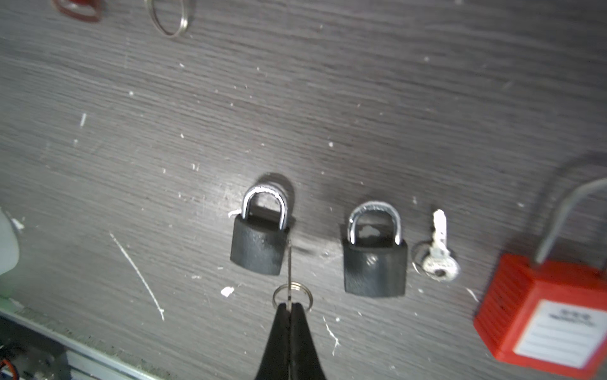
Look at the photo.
the key at <290, 262> z-depth (m) ... 0.13
nearest pick (the point at <191, 219>, the point at <433, 166>) ... point at <433, 166>
depth to the point at <486, 91> (m) ... 0.09
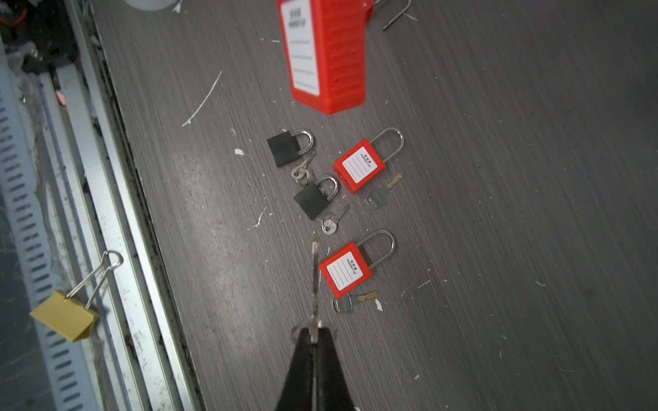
the point at <219, 325> z-depth (m) ... 0.25
depth to the desk at <499, 213> (m) ... 0.27
